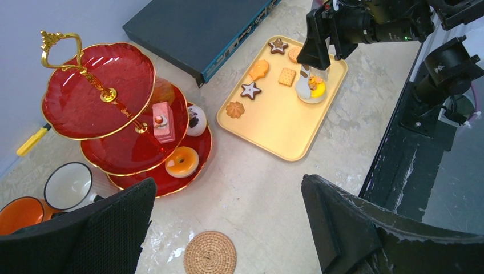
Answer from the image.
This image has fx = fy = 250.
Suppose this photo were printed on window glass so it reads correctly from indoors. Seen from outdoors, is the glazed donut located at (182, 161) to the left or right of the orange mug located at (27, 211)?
left
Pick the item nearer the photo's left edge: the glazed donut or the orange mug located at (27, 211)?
the orange mug
